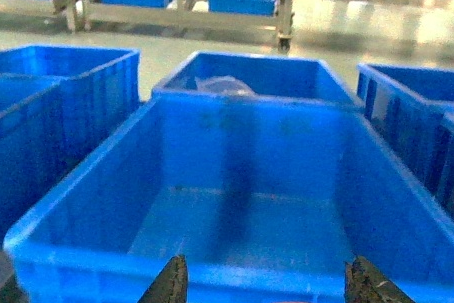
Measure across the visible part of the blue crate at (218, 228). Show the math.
True span ≈ 33.5 cm
Edge pixels: (10, 255), (435, 202)
Span in the image = √((435 - 10)² + (255 - 202)²) = 428 px
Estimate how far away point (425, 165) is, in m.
0.667
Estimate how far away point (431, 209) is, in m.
0.338
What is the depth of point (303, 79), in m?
1.027
